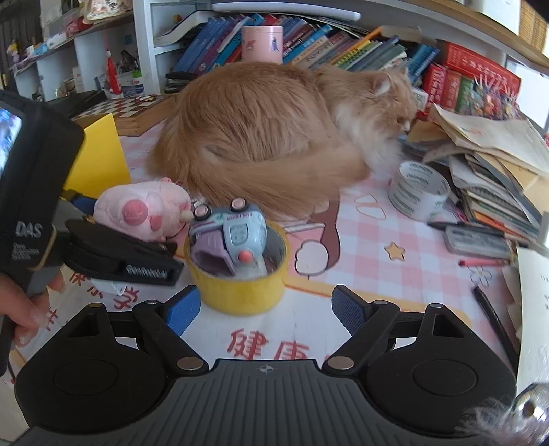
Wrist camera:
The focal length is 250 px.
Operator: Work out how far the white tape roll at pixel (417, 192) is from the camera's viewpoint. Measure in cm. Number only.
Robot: 27.0
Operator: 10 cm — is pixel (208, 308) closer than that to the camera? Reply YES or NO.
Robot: NO
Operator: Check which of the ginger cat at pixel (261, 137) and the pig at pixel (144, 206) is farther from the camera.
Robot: ginger cat
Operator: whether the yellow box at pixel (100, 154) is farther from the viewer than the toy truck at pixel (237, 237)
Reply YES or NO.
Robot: YES
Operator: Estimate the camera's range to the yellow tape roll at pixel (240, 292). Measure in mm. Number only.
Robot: 184
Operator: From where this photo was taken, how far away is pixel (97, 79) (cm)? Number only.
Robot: 67.5
